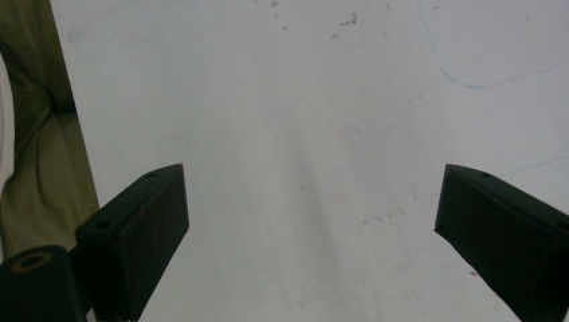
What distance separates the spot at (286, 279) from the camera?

The spot at (286, 279) sits about 23.3 centimeters away.

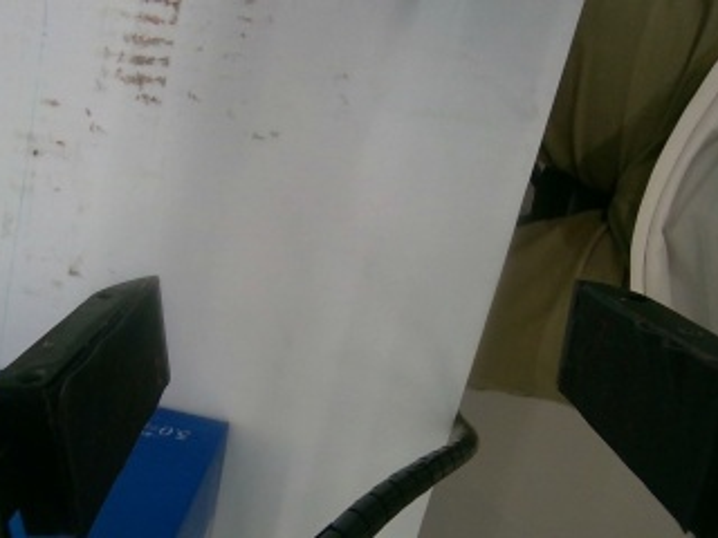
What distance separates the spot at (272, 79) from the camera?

The spot at (272, 79) sits about 28.2 centimeters away.

